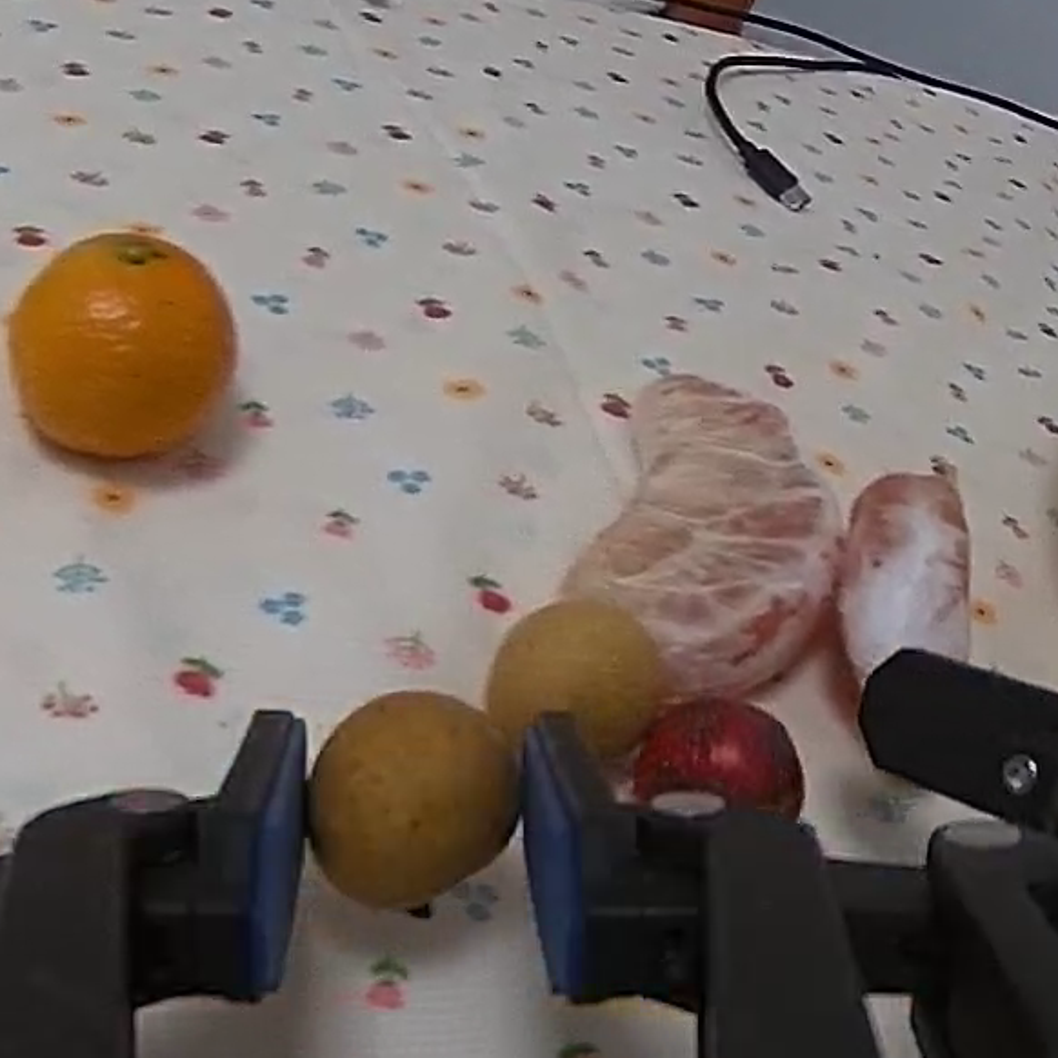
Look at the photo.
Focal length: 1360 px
Would the orange at pixel (124, 344) turn out narrow enough for fingers spreading to 0.02 m? Reply YES or NO.
NO

To place the orange at pixel (124, 344) at the horizontal centre of the image, should we move it left or right?
right

the spot where the small tan round fruit at pixel (411, 793) is: what camera-relative move (left/right, up/down, forward/back) gets the orange at pixel (124, 344) there?
right 0.047 m, down 0.052 m, back 0.073 m

The small red fruit at pixel (720, 757) is the destination. Which way should the small tan round fruit at pixel (411, 793) be pushed: left or right?
right

